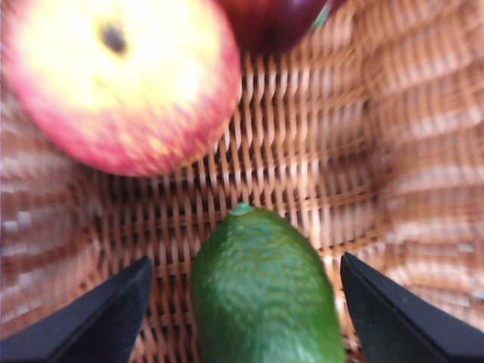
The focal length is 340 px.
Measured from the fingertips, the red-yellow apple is 73 mm away.
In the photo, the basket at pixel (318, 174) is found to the right of the gripper.
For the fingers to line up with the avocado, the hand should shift 3 mm to the right.
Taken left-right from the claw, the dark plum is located 8 mm to the right.
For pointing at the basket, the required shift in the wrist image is up.
